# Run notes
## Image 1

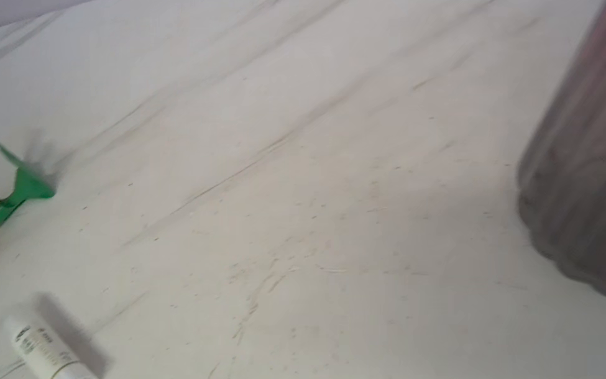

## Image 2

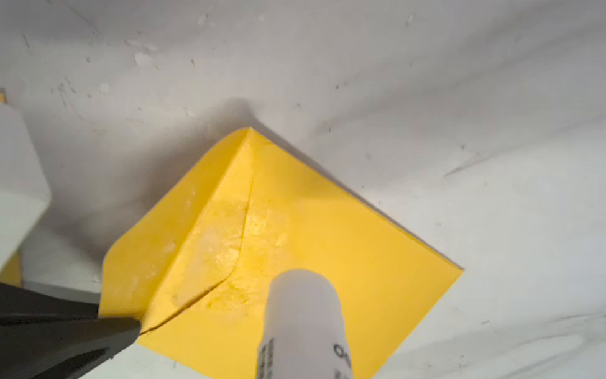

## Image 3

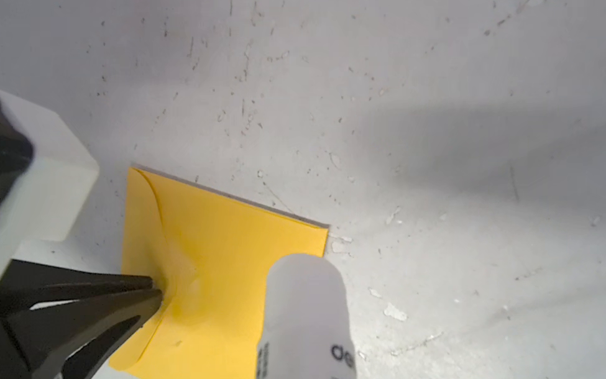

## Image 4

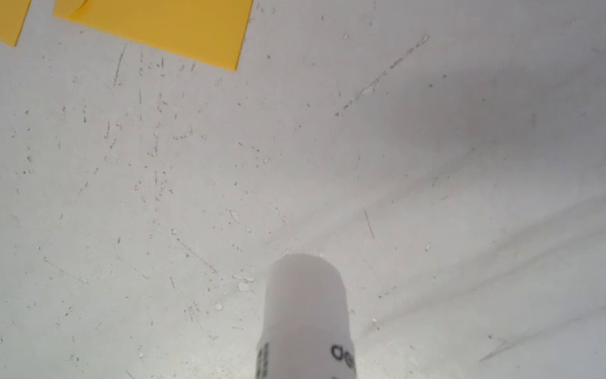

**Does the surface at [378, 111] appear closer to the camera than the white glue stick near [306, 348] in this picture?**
Nope

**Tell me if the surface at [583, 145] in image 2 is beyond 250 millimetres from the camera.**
Nope

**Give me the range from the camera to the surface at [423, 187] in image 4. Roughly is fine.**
It's about 204 millimetres away.

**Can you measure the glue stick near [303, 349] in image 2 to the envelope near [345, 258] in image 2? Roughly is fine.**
That's roughly 86 millimetres.

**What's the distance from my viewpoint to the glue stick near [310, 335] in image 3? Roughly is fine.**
About 93 millimetres from the camera.

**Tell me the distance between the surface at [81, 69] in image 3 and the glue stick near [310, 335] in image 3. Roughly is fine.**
Around 198 millimetres.

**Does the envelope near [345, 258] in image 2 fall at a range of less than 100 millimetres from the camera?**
Nope

